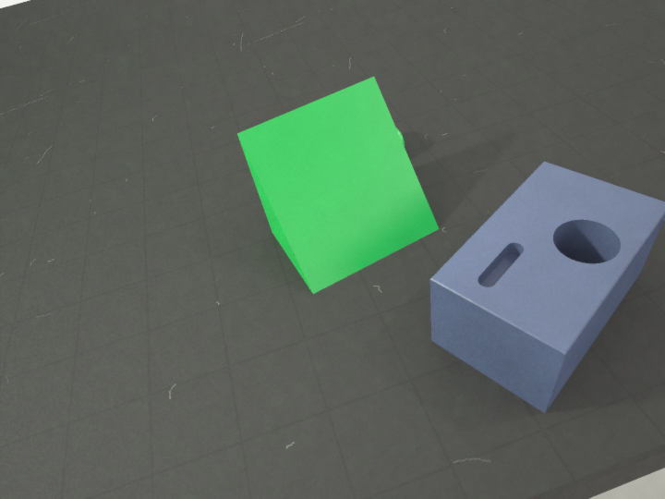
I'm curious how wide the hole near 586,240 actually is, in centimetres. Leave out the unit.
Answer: 2.4
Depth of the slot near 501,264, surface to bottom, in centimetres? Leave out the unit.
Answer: 0.7
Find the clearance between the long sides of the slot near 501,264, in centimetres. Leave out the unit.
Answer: 0.7
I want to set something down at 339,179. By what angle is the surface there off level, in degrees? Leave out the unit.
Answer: 51
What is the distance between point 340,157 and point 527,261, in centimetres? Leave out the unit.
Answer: 11.0
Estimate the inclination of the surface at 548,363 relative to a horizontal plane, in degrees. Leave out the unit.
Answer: 90
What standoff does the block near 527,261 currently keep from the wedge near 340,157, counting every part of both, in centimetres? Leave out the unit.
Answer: 3.9
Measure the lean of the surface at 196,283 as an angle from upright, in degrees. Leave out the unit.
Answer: 90
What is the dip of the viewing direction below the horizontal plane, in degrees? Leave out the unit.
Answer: 46
